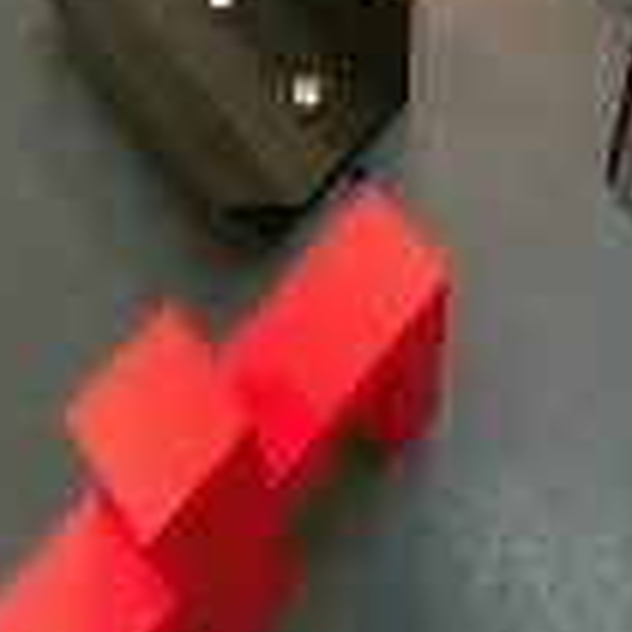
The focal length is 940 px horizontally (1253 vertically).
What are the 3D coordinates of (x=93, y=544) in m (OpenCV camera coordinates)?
(-0.053, 0.040, 0.236)

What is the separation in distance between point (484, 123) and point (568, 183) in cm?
3.6

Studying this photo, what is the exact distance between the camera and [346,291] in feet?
0.830

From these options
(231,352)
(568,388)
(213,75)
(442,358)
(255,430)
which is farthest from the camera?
(213,75)

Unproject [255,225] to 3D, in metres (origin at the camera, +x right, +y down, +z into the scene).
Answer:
(-0.021, -0.025, 0.339)

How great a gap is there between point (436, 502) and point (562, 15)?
0.519ft

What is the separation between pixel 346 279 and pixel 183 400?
0.200 feet

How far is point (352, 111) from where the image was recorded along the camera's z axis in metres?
0.346

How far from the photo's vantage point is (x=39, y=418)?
0.321 m

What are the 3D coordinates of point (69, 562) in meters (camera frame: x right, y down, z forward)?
(-0.058, 0.043, 0.235)

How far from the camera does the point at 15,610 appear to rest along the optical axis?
0.761 feet

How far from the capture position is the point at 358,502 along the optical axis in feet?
0.997

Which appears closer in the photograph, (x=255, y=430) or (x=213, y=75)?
(x=255, y=430)

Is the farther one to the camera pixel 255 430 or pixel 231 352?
pixel 231 352

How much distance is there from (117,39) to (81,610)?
16.3 centimetres

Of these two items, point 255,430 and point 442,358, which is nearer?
point 255,430

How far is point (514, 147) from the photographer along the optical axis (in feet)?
1.125

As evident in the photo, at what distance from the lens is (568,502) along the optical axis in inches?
11.75

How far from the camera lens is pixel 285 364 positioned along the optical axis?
0.811 ft

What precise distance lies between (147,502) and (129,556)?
0.035 metres

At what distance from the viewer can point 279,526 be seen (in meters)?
0.256

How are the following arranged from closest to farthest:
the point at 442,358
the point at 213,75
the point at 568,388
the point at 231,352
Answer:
the point at 231,352
the point at 442,358
the point at 568,388
the point at 213,75

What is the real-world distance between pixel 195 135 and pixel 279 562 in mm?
112
